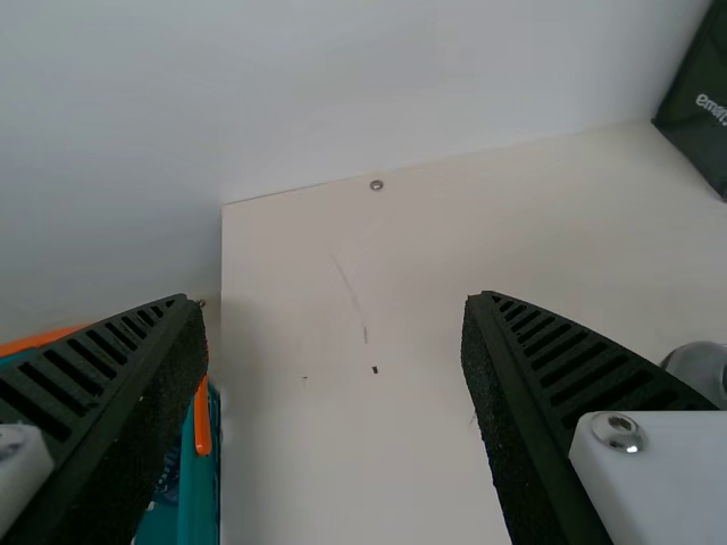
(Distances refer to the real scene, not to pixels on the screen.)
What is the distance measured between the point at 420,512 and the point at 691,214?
366mm

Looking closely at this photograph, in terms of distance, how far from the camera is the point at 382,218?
45.4 centimetres

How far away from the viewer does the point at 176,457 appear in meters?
0.351

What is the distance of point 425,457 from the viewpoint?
32.2 cm

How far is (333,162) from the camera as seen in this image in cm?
47.1

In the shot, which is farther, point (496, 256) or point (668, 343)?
point (496, 256)

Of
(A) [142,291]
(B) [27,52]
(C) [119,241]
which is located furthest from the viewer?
(A) [142,291]

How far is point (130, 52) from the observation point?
0.350 m

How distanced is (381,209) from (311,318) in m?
0.139

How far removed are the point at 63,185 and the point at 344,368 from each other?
0.334m

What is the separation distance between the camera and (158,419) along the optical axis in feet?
0.298

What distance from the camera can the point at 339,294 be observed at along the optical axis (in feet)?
1.340

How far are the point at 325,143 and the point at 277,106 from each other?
6.3cm

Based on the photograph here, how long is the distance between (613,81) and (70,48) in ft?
1.628

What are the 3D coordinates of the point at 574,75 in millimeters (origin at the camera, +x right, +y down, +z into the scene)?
(209, -189, 436)

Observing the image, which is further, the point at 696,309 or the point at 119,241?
the point at 119,241

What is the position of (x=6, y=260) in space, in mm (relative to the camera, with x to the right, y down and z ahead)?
(-406, -6, 498)

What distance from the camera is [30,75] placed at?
35.1 centimetres

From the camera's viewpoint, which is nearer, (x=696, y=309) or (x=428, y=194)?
(x=696, y=309)

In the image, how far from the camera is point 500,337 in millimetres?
100

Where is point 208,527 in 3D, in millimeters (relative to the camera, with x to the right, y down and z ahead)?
(-101, 170, 284)

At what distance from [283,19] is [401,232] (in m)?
0.212

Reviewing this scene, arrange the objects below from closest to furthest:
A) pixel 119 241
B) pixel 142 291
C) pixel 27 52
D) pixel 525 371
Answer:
pixel 525 371 → pixel 27 52 → pixel 119 241 → pixel 142 291
